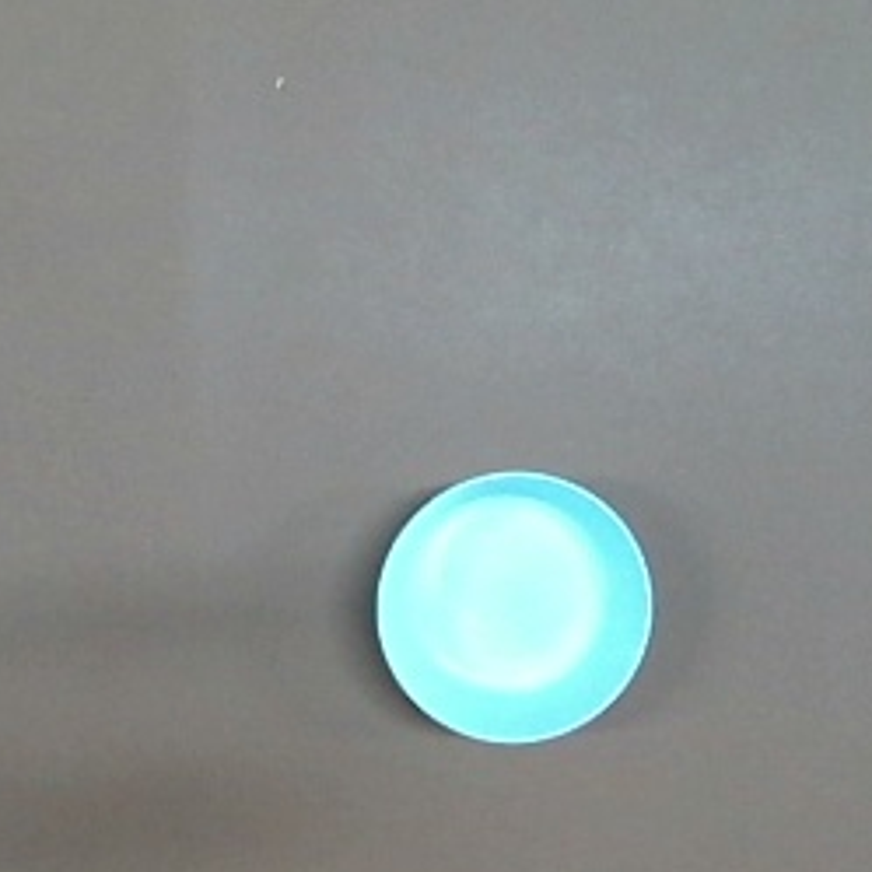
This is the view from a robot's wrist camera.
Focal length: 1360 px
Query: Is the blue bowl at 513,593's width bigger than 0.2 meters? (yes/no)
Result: No.
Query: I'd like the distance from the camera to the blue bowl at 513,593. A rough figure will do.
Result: About 0.63 meters.
